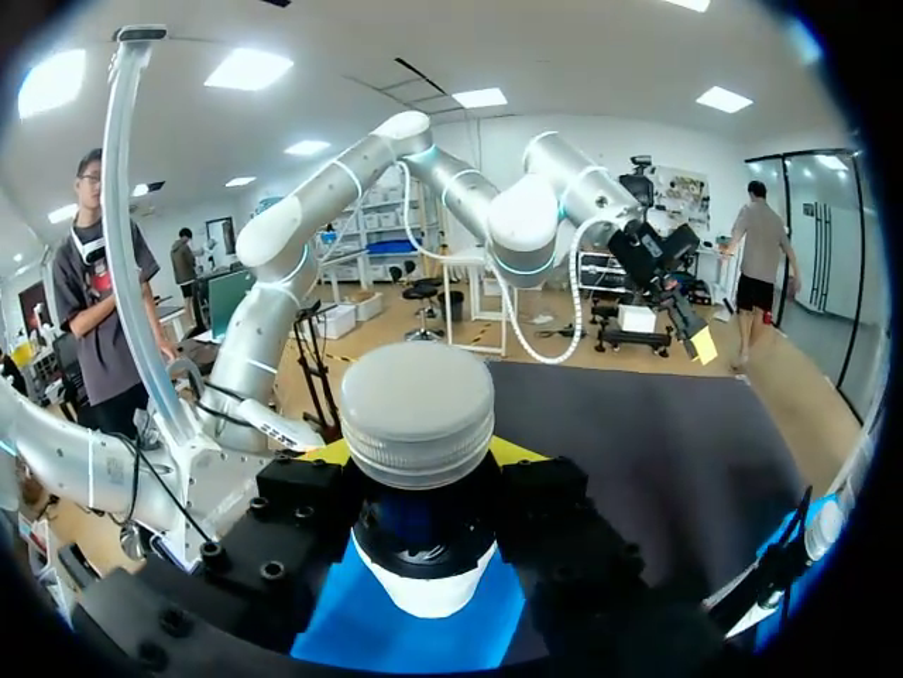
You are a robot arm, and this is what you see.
how wide the cap at pixel (418, 399) is, in centimetres? Return JSON. -> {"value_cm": 4.0}
How much distance separates the camera from the cap at pixel (418, 399), in centimetres? Return JSON. -> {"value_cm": 7.6}
